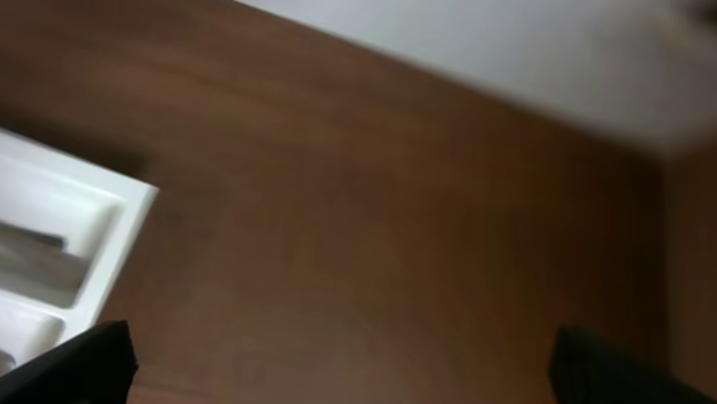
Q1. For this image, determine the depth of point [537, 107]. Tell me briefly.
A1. About 56.5 cm.

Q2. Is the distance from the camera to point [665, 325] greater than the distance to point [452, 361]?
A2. Yep

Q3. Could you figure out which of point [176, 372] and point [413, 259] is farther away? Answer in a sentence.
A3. Point [413, 259] is the farther one.

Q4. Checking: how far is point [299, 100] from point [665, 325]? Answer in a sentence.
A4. It comes to 49.9 cm.

